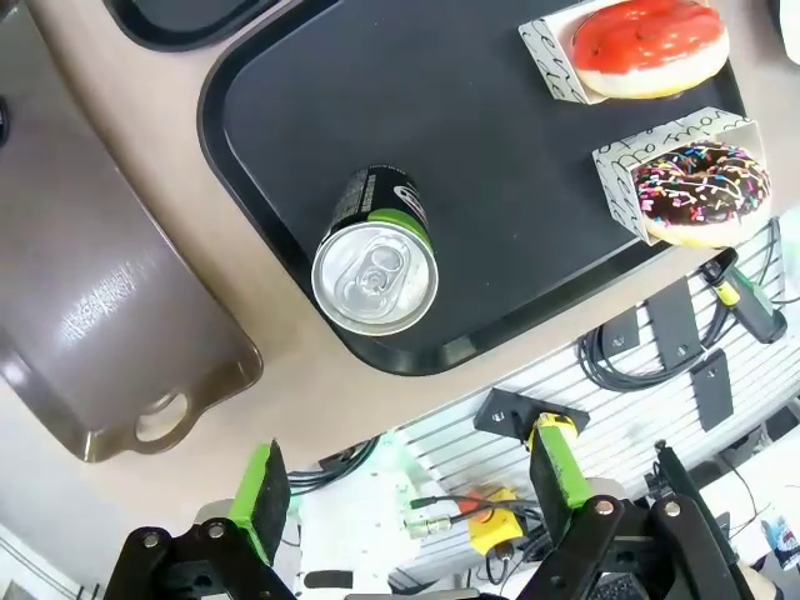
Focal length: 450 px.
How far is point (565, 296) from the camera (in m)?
0.312
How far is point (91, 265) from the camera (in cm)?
29.5
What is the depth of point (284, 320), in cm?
32.3
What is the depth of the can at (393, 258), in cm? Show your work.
True size ≈ 4.7 cm
Edge pixels: (328, 230), (438, 277)
Size in the image = √((438 − 328)² + (277 − 230)²) = 120 px
Distance = focal length × true size / size in the image = 450 × 4.7 / 120 = 17.6 cm
